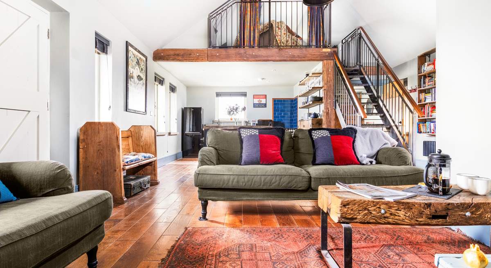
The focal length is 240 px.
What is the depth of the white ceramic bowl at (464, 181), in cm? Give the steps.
Edge pixels: (455, 176), (477, 176)
Real size ≈ 13.0 cm
Size in the image = 477 - 455 = 22 px
Depth = focal length × real size / size in the image = 240 × 13.0 / 22 = 141.8 cm
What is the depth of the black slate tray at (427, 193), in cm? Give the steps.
Edge pixels: (403, 189), (457, 194)
Real size ≈ 32.4 cm
Size in the image = √((457 - 403)² + (194 - 189)²) = 54 px
Depth = focal length × real size / size in the image = 240 × 32.4 / 54 = 144.0 cm
